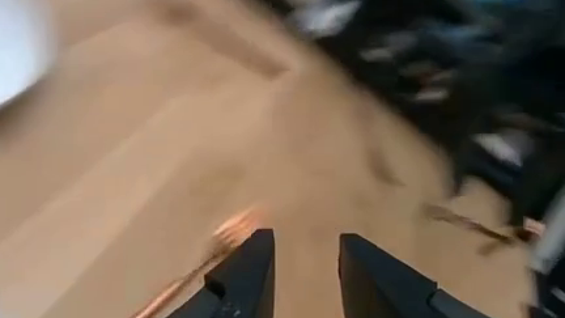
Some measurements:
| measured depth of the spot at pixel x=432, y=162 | 595mm |
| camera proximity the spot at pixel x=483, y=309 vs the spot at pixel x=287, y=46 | the spot at pixel x=483, y=309 |
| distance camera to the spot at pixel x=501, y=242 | 558mm |
